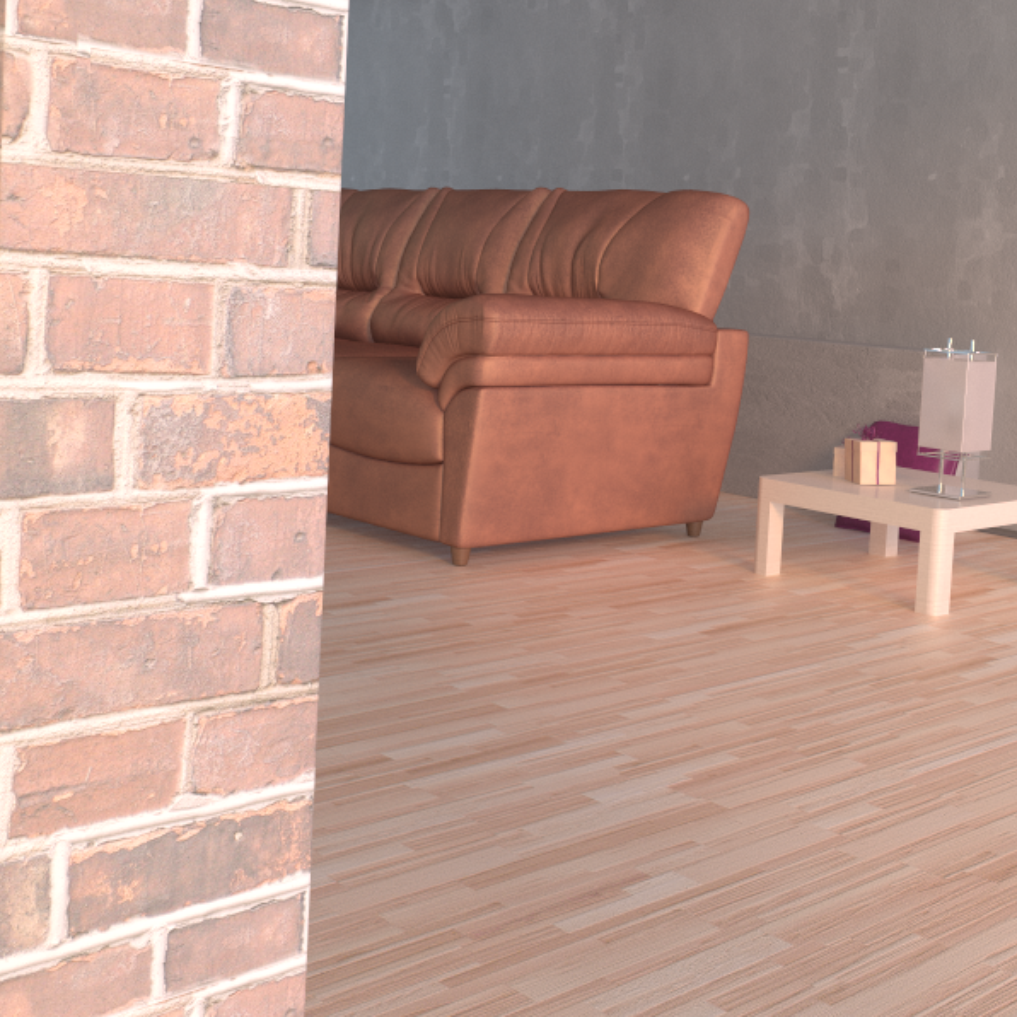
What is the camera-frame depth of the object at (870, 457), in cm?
373.3
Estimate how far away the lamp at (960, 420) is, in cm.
359.5
